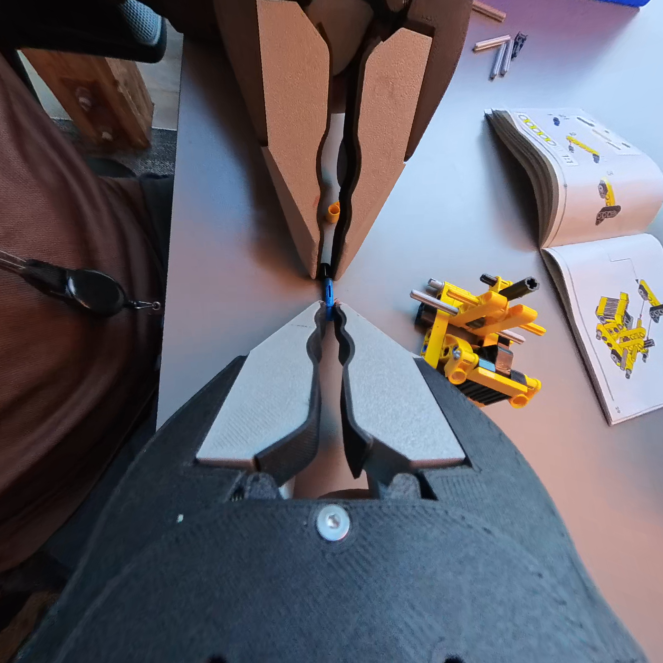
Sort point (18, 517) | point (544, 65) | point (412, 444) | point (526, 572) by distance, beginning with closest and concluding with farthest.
point (526, 572) → point (412, 444) → point (18, 517) → point (544, 65)

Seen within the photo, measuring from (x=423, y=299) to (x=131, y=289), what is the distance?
0.731ft

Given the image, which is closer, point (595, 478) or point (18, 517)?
point (595, 478)

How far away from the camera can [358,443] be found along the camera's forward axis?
7.1cm

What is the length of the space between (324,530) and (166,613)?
25 mm

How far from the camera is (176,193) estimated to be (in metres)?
0.155

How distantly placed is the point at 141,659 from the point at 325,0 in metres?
0.179

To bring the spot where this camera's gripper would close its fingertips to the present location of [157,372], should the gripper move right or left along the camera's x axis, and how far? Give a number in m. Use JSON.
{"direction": "left", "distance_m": 0.159}

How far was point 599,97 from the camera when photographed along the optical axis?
24.5 centimetres

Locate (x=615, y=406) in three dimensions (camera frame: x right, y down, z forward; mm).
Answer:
(177, 47, 173)

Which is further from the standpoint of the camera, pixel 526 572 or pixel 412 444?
pixel 412 444

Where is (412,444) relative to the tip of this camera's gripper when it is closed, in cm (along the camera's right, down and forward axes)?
(2.0, 4.2, -8.5)

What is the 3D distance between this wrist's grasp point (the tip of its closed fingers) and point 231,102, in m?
0.146

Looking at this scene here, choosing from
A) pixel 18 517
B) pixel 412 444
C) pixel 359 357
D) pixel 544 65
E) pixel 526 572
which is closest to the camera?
pixel 526 572

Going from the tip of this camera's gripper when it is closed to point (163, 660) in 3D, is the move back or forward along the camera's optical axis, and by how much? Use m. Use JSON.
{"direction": "back", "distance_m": 0.117}

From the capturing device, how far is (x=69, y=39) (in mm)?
231

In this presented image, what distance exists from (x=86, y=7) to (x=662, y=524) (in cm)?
54.9

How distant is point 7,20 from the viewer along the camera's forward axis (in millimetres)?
215

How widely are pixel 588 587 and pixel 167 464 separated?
0.268ft

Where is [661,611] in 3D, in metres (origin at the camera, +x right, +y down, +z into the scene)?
(0.179, 0.152, 0.151)

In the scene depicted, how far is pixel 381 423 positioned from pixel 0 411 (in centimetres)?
21.3

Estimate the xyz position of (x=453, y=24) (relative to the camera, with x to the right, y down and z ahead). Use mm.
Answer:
(46, -114, 103)

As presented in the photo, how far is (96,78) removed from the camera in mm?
723

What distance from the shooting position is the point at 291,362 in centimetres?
9.3

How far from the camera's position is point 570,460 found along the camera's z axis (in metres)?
0.162

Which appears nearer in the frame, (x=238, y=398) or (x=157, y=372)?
(x=238, y=398)

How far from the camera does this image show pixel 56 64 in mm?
682
